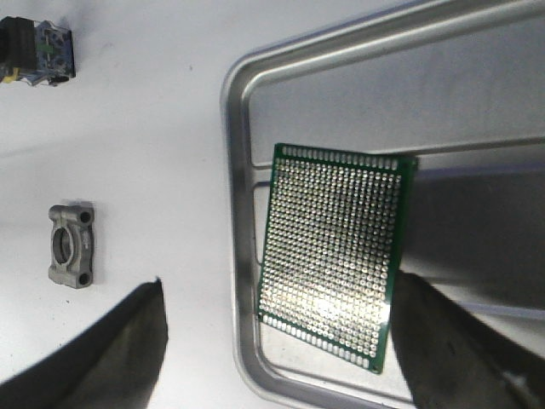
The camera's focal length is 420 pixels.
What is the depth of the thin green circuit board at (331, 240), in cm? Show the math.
Real size ≈ 8.0 cm
Opposite edges: (314, 345), (346, 151)
Apparent size = √((346 - 314)² + (345 - 151)²) = 197 px
Distance from the camera = focal length × real size / apparent size = 420 × 8.0 / 197 = 17.1 cm
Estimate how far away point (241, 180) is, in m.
0.194
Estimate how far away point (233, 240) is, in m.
0.191
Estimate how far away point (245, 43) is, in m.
0.196
